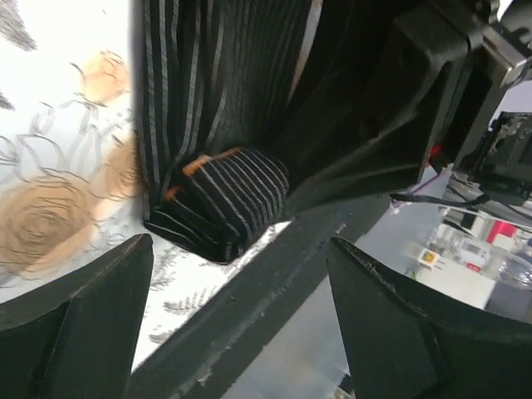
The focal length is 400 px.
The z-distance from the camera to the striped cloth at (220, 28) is 6.1 inches.
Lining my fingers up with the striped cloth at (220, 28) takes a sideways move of 0.3 inches left.
